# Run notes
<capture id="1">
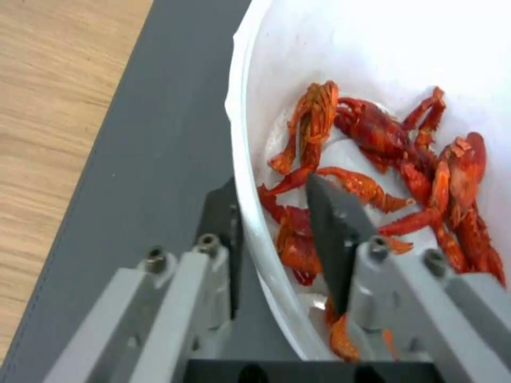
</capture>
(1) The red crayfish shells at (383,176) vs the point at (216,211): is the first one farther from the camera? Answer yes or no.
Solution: yes
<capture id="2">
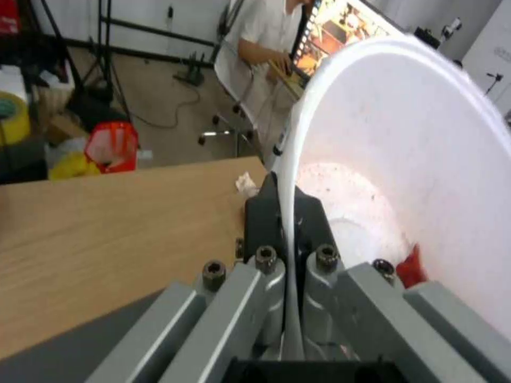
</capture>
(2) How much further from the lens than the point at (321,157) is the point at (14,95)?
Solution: about 52.6 cm
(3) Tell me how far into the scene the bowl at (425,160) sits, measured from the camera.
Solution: about 20.2 cm
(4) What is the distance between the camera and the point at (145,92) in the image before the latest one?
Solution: about 21.7 cm
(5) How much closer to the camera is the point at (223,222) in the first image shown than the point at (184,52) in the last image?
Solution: 299.3 cm
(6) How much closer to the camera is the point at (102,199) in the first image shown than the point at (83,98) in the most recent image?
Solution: 163.0 cm
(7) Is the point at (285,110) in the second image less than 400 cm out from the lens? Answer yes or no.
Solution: yes
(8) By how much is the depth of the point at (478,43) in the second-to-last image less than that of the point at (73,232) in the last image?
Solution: 31.7 cm
